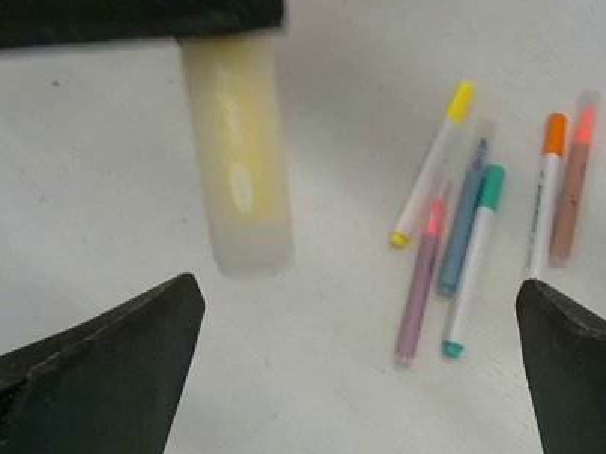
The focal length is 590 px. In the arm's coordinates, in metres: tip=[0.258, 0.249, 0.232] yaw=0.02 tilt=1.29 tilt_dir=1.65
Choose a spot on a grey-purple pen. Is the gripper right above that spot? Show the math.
Grey-purple pen: at (423, 271)
Where the gripper would land: (445, 397)
Error right in the picture ≈ -0.010 m
Error up in the picture ≈ 0.074 m
Picture right, in the arm's axes = (cos(yaw), sin(yaw)) = (cos(0.02), sin(0.02)) = (1.000, 0.020)
Picture up, in the arm's axes = (-sin(yaw), cos(yaw)) = (-0.020, 1.000)
Move = error right * picture right + error up * picture up = -0.010 * (1.000, 0.020) + 0.074 * (-0.020, 1.000) = (-0.011, 0.074) m
Target = tip + move = (0.258, 0.249) + (-0.011, 0.074) = (0.247, 0.323) m
Distance to move = sqrt((-0.011)^2 + 0.074^2) = 0.075 m
Lined up (within 0.02 m)? 0.075 >= 0.02, so no
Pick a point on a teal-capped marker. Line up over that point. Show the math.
Teal-capped marker: at (453, 343)
Where the gripper would land: (445, 397)
Error right in the picture ≈ 0.007 m
Error up in the picture ≈ 0.029 m
Picture right, in the arm's axes = (cos(yaw), sin(yaw)) = (cos(0.02), sin(0.02)) = (1.000, 0.020)
Picture up, in the arm's axes = (-sin(yaw), cos(yaw)) = (-0.020, 1.000)
Move = error right * picture right + error up * picture up = 0.007 * (1.000, 0.020) + 0.029 * (-0.020, 1.000) = (0.006, 0.029) m
Target = tip + move = (0.258, 0.249) + (0.006, 0.029) = (0.264, 0.278) m
Distance to move = sqrt(0.006^2 + 0.029^2) = 0.030 m
Already lined up (within 0.02 m)? 0.030 >= 0.02, so no
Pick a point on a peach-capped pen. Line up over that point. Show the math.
Peach-capped pen: at (567, 212)
Where the gripper would land: (445, 397)
Error right in the picture ≈ 0.079 m
Error up in the picture ≈ 0.105 m
Picture right, in the arm's axes = (cos(yaw), sin(yaw)) = (cos(0.02), sin(0.02)) = (1.000, 0.020)
Picture up, in the arm's axes = (-sin(yaw), cos(yaw)) = (-0.020, 1.000)
Move = error right * picture right + error up * picture up = 0.079 * (1.000, 0.020) + 0.105 * (-0.020, 1.000) = (0.077, 0.107) m
Target = tip + move = (0.258, 0.249) + (0.077, 0.107) = (0.335, 0.356) m
Distance to move = sqrt(0.077^2 + 0.107^2) = 0.132 m
Already lined up (within 0.02 m)? 0.132 >= 0.02, so no
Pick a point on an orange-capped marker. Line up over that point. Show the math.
Orange-capped marker: at (554, 143)
Where the gripper would land: (445, 397)
Error right in the picture ≈ 0.076 m
Error up in the picture ≈ 0.153 m
Picture right, in the arm's axes = (cos(yaw), sin(yaw)) = (cos(0.02), sin(0.02)) = (1.000, 0.020)
Picture up, in the arm's axes = (-sin(yaw), cos(yaw)) = (-0.020, 1.000)
Move = error right * picture right + error up * picture up = 0.076 * (1.000, 0.020) + 0.153 * (-0.020, 1.000) = (0.073, 0.155) m
Target = tip + move = (0.258, 0.249) + (0.073, 0.155) = (0.331, 0.404) m
Distance to move = sqrt(0.073^2 + 0.155^2) = 0.171 m
Already lined up (within 0.02 m)? 0.171 >= 0.02, so no
